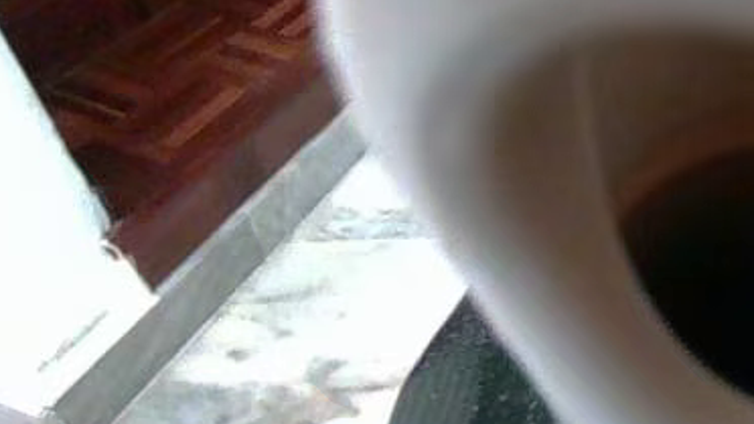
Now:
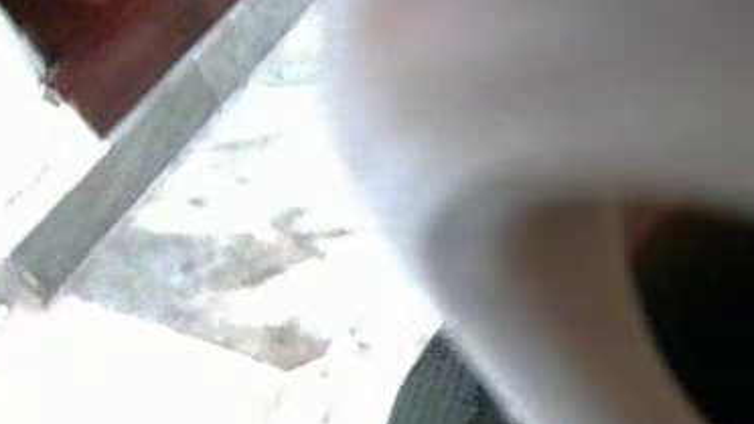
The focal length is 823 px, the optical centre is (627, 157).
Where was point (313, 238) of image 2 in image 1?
[347, 392]
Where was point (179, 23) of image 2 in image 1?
[235, 180]
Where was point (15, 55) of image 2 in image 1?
[83, 212]
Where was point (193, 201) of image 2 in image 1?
[233, 354]
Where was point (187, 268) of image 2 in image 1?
[221, 423]
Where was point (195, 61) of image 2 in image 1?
[247, 216]
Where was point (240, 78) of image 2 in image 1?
[287, 231]
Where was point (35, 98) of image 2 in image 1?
[96, 252]
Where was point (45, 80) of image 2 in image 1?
[108, 235]
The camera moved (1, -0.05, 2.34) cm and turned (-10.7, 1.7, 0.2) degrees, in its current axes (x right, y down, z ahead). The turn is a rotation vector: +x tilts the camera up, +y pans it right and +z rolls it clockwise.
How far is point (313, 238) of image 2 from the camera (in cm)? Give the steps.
Same point in image 1: (347, 392)
Lens distortion: small
Without the rotation = (347, 392) rotated by (10.7, -1.7, -0.2) degrees = (330, 235)
Parallax in x = 330 − 313 = 17 px
Pixels from centre = 330 − 627 = -297 px
Depth = (focal length × move right − pixels from centre × move ahead) / parallax = (823 × 1 − (-297) × 2.34) / 17 = (823 − (-694.98)) / 17 = 1517.98 / 17 = 89.3 cm
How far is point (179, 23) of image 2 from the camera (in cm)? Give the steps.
Same point in image 1: (235, 180)
Lens distortion: small
Without the rotation = (235, 180) rotated by (10.7, -1.7, -0.2) degrees = (199, 26)
Parallax in x = 199 − 179 = 20 px
Pixels from centre = 199 − 627 = -428 px
Depth = (focal length × move right − pixels from centre × move ahead) / parallax = (823 × 1 − (-428) × 2.34) / 20 = (823 − (-1001.52)) / 20 = 1824.52 / 20 = 91.2 cm
